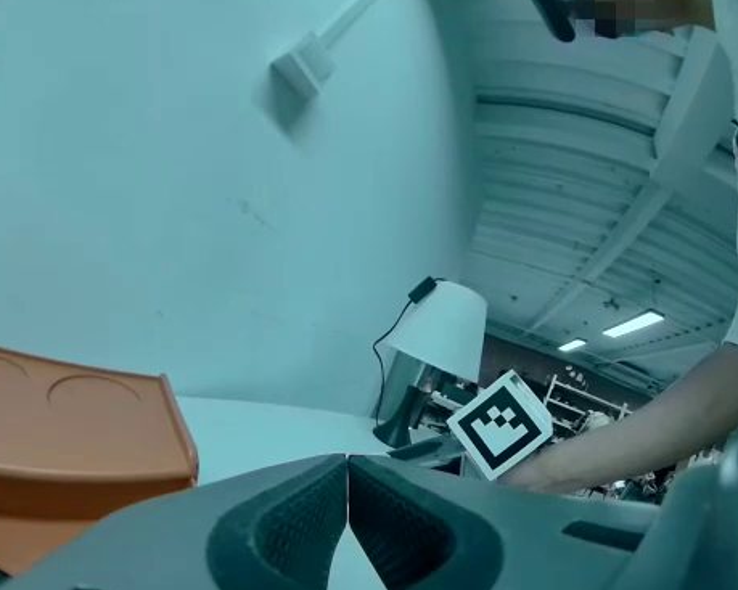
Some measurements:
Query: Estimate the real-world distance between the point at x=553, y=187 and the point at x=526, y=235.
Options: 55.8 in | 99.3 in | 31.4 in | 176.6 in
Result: 31.4 in
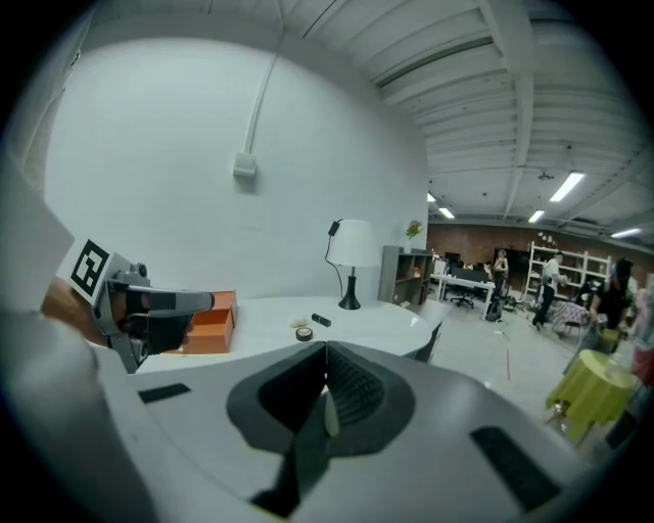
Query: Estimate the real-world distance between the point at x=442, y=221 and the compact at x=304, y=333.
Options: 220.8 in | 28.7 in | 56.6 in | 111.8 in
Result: 220.8 in
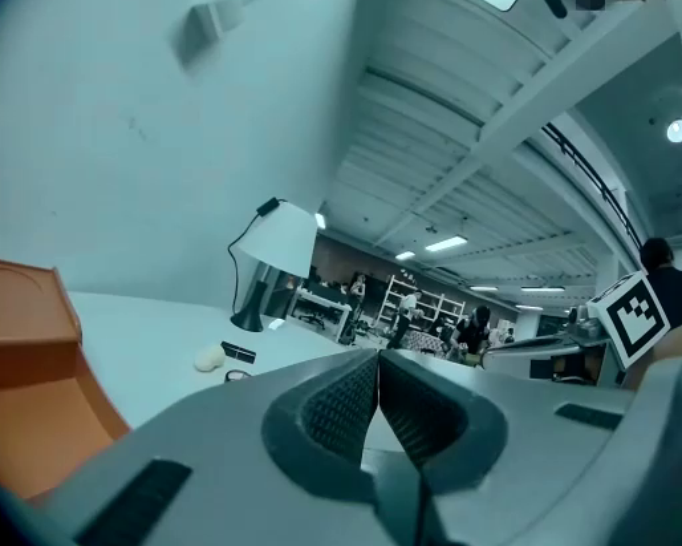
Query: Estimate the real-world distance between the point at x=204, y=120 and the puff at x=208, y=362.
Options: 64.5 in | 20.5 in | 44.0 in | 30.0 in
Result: 20.5 in
